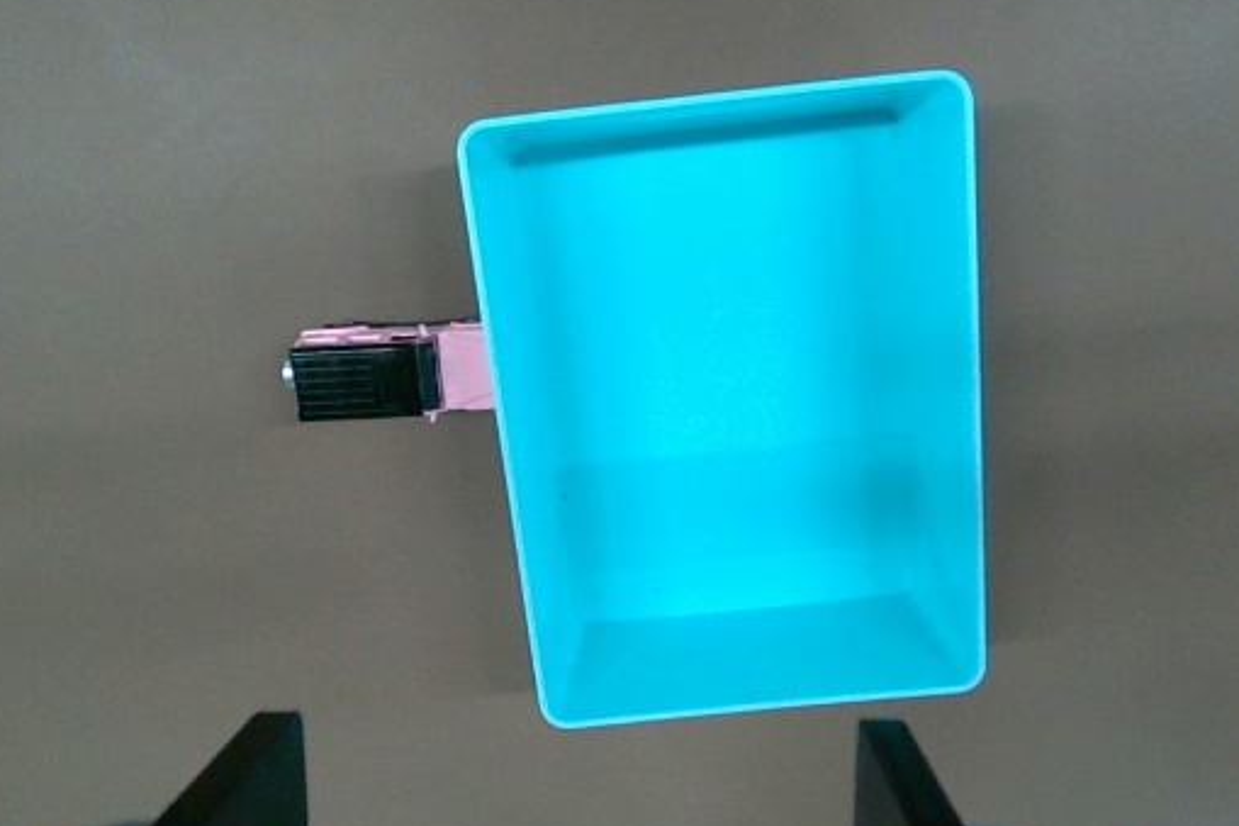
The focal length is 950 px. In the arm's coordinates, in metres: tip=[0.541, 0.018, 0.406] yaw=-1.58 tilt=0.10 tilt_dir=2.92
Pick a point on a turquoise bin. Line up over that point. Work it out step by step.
Turquoise bin: at (729, 276)
Going straight down, the gripper lands at: (639, 354)
Error right in the picture ≈ 0.052 m
Error up in the picture ≈ 0.045 m
Picture right, in the arm's axes = (cos(yaw), sin(yaw)) = (cos(-1.58), sin(-1.58)) = (-0.009, -1.000)
Picture up, in the arm's axes = (-sin(yaw), cos(yaw)) = (1.000, -0.009)
Move = error right × picture right + error up × picture up = 0.052 × (-0.009, -1.000) + 0.045 × (1.000, -0.009) = (0.045, -0.052) m
New position = tip + move = (0.541, 0.018) + (0.045, -0.052) = (0.586, -0.034) m
Distance to move = √(0.045² + (-0.052)²) = 0.069 m
Lined up before moving (within 0.02 m)? 0.069 ≥ 0.02, so no
